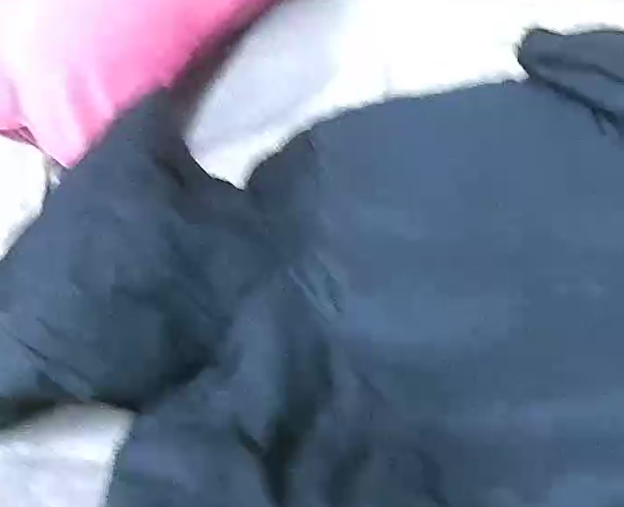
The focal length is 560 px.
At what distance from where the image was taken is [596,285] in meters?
0.18

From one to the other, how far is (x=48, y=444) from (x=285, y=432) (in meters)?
0.13

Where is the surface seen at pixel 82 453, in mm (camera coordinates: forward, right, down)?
(219, -103, 78)

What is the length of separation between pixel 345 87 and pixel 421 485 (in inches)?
13.39

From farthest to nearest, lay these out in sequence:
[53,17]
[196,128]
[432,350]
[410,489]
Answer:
[196,128] > [53,17] > [432,350] > [410,489]

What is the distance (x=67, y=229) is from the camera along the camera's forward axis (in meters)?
0.23

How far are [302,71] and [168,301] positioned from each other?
0.29 m

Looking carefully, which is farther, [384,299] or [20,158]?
[20,158]

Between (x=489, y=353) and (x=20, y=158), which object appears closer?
(x=489, y=353)

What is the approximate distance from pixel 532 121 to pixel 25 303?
0.828ft

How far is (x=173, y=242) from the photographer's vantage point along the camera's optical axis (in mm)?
219

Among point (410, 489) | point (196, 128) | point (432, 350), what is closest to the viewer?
point (410, 489)

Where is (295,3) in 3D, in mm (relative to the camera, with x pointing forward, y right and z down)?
(477, -26, -227)

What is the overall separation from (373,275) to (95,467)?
14.0 cm

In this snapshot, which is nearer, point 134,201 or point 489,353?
point 489,353

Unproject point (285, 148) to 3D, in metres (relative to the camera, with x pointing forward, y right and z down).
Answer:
(0.325, -0.017, -0.061)

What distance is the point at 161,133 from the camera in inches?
10.28

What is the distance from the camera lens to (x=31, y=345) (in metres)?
0.19

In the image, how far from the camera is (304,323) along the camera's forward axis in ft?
0.71

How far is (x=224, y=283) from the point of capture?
0.22 metres

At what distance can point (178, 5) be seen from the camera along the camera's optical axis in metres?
0.39

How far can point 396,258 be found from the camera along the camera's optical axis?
0.749 ft

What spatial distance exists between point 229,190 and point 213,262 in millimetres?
63
